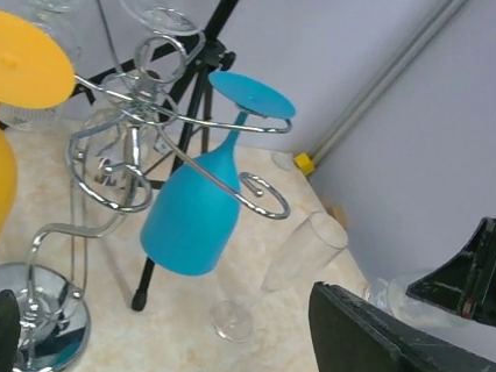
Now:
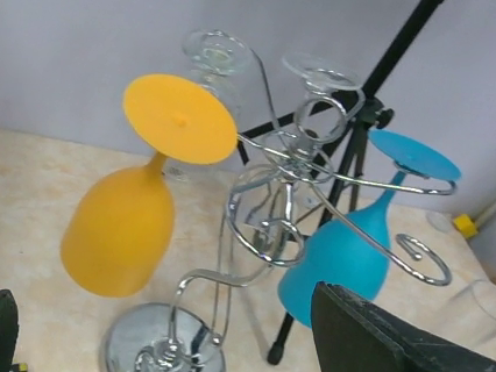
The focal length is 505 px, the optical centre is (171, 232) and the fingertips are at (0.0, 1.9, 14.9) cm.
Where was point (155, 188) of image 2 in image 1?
out of view
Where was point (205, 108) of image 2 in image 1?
[37, 47]
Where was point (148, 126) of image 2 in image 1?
out of view
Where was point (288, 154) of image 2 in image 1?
[131, 96]
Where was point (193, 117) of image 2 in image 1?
[24, 58]
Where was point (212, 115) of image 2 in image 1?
[45, 55]
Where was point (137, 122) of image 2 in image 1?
out of view
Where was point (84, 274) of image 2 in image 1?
out of view
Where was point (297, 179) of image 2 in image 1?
[142, 123]
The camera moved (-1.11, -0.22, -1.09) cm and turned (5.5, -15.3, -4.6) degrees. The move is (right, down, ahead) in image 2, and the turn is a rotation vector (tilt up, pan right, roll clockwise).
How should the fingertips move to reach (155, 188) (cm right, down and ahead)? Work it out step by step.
In image 1: out of view, so can't triangulate
Depth ~ 35.0 cm
Right of the camera = (x - centre x) * depth / focal length = (155 - 171) * 35.0 / 505 = -1.1 cm
Down from the camera = (y - centre y) * depth / focal length = (188 - 232) * 35.0 / 505 = -3.0 cm
From the fingertips = (right, down, depth) - fingertips = (-1.1, -3.0, 35.0) - (0.0, 1.9, 14.9) = (-1.1, -4.9, 20.1) cm
If I closed now, would that point be between the fingertips? no
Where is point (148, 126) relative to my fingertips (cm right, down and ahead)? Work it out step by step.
In image 1: out of view, so can't triangulate
Depth ~ 29.5 cm
Right of the camera = (x - centre x) * depth / focal length = (148 - 171) * 29.5 / 505 = -1.3 cm
Down from the camera = (y - centre y) * depth / focal length = (126 - 232) * 29.5 / 505 = -6.2 cm
From the fingertips = (right, down, depth) - fingertips = (-1.3, -6.2, 29.5) - (0.0, 1.9, 14.9) = (-1.3, -8.1, 14.6) cm
If I closed now, would that point be between the fingertips? no
